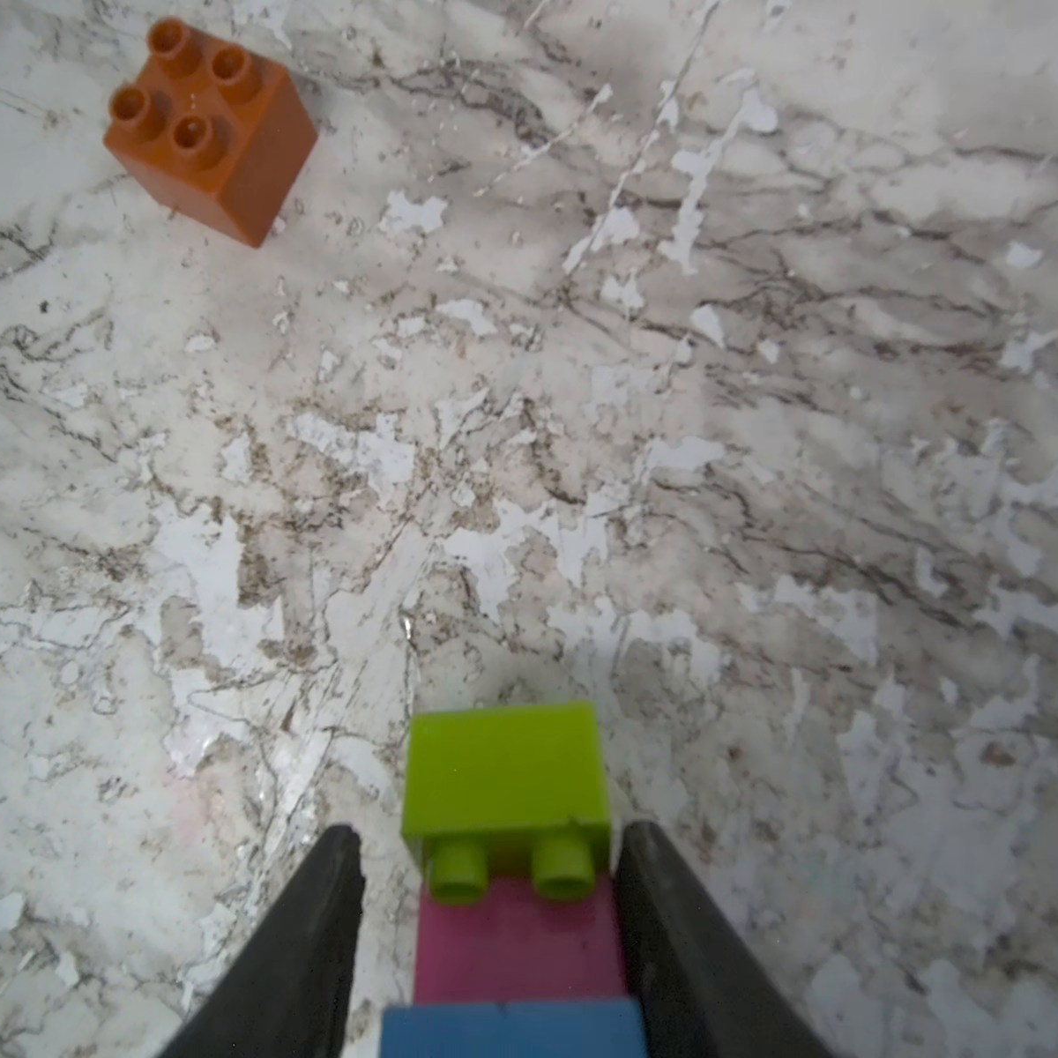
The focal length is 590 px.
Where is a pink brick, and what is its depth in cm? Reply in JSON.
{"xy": [507, 949], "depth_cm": 8.4}
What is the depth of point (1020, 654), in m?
0.116
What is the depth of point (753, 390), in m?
0.128
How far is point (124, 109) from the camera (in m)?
0.129
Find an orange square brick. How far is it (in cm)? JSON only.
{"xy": [213, 134], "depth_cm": 12.3}
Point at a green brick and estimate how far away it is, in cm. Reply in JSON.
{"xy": [507, 795], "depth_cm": 8.7}
